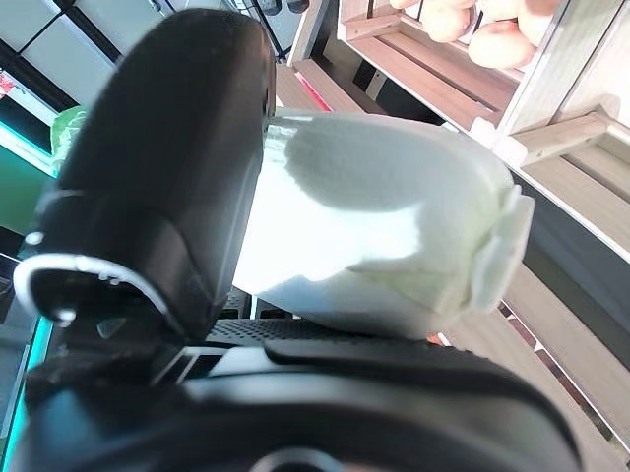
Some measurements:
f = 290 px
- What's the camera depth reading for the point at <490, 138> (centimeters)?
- 34.8 centimetres.
